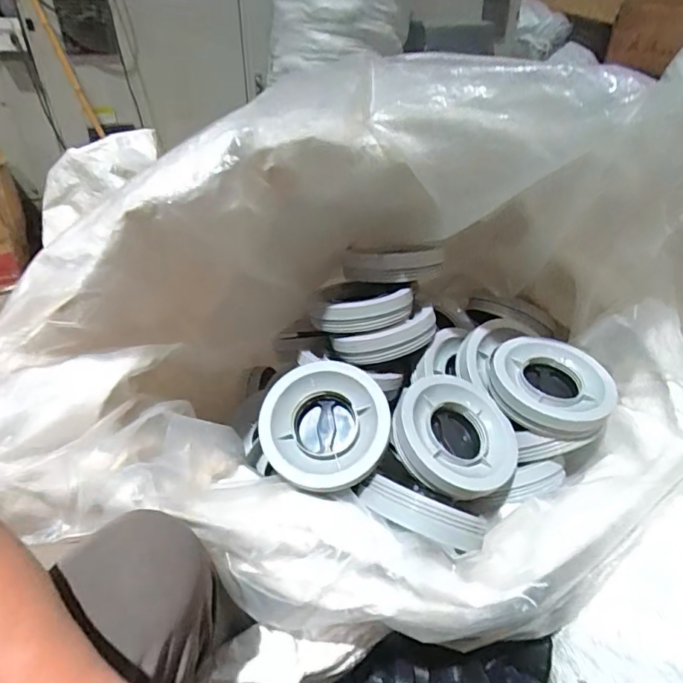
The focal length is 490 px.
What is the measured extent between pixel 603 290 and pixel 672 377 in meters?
0.123

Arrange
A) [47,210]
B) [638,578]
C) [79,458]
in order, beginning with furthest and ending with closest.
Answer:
[47,210]
[638,578]
[79,458]

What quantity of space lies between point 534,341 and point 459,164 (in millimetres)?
239

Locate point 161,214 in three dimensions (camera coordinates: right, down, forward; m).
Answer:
(-0.151, -0.107, 0.412)

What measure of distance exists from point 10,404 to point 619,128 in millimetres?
546

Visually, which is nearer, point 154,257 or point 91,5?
point 154,257

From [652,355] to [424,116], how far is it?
1.201 feet

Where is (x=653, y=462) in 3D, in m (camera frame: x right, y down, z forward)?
(0.325, 0.126, 0.510)

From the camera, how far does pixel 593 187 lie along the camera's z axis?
1.582 ft

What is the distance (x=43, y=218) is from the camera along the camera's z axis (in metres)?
1.599

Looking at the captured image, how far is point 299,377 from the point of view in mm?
525

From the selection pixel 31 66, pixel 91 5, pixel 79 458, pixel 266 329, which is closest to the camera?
pixel 79 458

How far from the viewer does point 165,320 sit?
0.508m

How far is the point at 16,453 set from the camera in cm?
41.6

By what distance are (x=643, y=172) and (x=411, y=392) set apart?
0.303 meters

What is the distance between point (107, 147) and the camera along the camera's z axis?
1.390m

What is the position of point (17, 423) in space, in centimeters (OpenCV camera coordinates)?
(-26.9, 6.8, 40.6)

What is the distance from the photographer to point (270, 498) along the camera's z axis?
1.590 ft

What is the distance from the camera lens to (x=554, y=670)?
1.487ft

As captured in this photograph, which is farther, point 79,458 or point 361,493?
point 361,493

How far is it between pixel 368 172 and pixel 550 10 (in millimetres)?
2525

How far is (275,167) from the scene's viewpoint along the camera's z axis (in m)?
0.433

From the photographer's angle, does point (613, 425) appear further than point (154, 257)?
Yes
